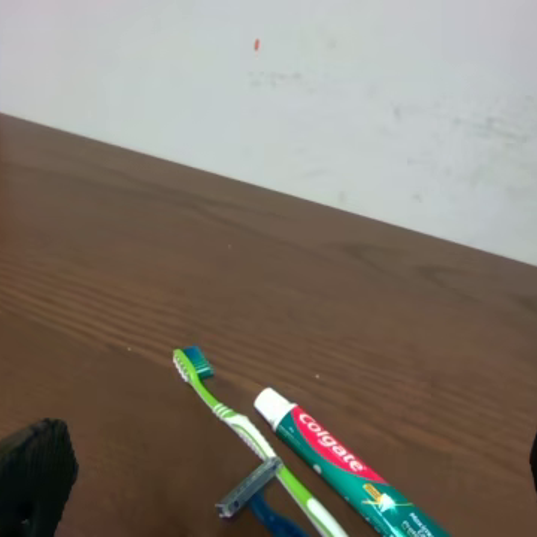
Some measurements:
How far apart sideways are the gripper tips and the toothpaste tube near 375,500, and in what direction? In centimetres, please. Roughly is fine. Right by 5 cm.
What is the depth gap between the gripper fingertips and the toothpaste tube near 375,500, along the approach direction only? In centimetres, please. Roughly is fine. 11 cm.
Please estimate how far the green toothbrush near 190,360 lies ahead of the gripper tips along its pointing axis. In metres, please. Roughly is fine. 0.20 m.
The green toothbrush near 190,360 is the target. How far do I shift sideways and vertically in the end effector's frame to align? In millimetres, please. Left by 69 mm, down by 129 mm.
